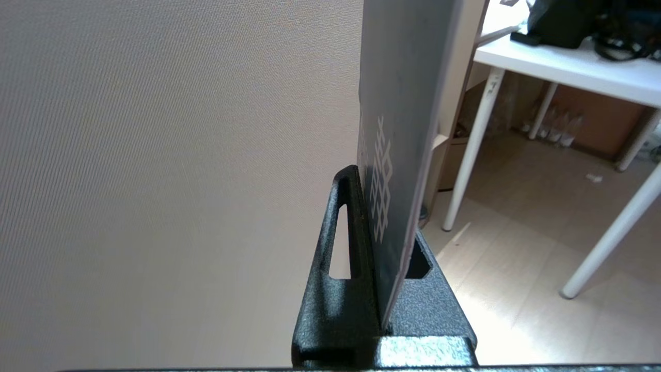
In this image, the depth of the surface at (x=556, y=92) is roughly 174.7 centimeters.
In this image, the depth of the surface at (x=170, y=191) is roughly 22.4 centimeters.
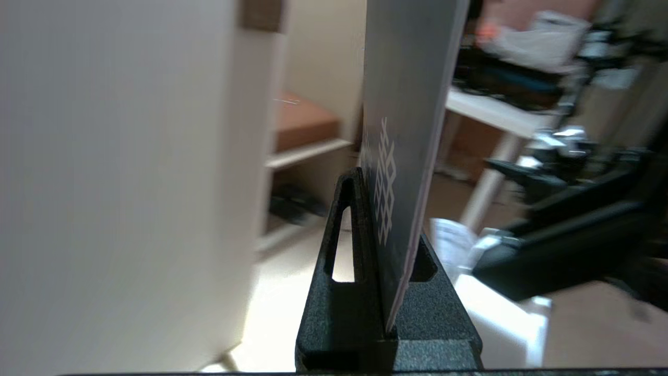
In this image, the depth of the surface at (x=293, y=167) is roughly 161.6 centimeters.
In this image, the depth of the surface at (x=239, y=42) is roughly 51.0 centimeters.
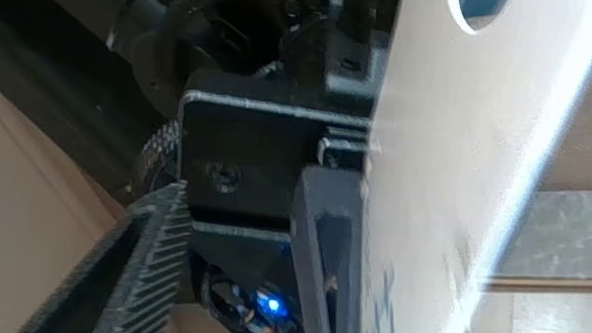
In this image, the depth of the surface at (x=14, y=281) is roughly 94.8 centimeters.
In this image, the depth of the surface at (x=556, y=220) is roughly 121.8 centimeters.
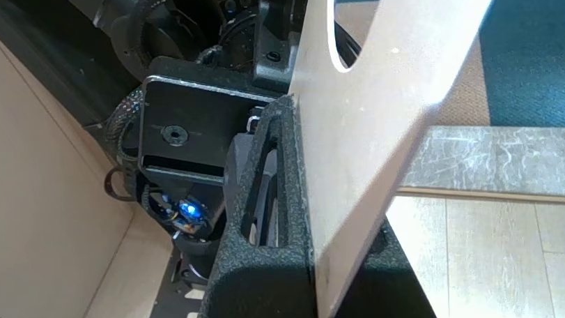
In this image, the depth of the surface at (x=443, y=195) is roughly 116.3 centimeters.
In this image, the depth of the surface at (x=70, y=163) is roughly 102.2 centimeters.
